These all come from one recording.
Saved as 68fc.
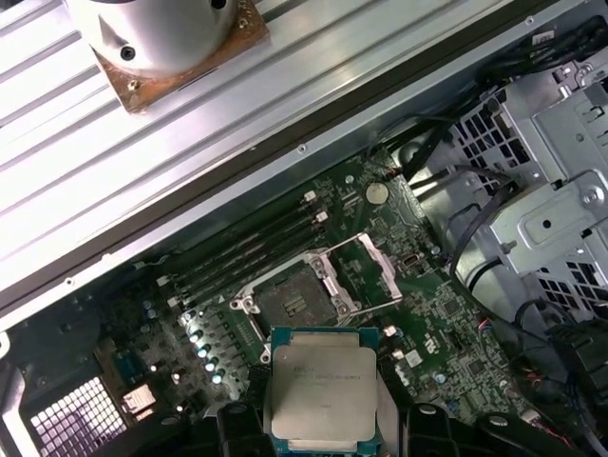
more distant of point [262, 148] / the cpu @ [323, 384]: point [262, 148]
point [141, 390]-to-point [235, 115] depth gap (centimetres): 5.9
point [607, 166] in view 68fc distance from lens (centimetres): 26.0
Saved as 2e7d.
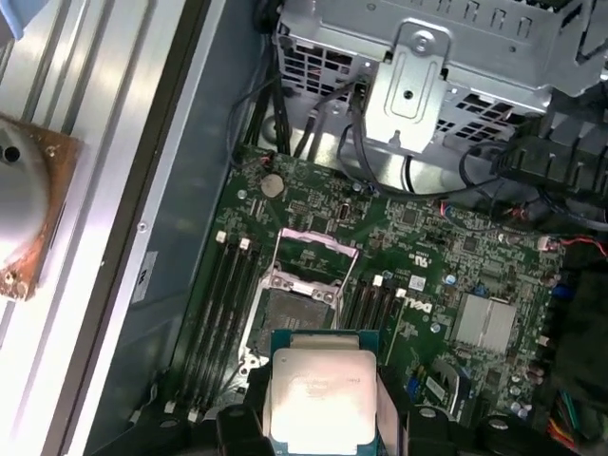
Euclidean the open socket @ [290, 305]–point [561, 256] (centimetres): 24.4
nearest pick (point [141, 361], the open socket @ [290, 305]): point [141, 361]
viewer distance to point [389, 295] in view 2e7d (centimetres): 31.7
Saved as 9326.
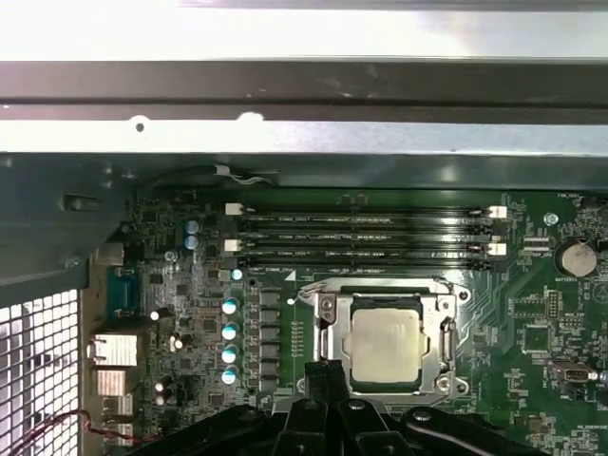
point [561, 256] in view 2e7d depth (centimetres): 33.0
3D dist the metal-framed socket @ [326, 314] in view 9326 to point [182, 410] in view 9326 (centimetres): 10.7
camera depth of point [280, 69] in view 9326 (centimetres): 7.5
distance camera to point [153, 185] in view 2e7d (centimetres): 18.0
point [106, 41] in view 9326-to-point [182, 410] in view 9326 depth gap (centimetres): 15.2
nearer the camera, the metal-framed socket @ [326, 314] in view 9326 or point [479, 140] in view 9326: point [479, 140] in view 9326
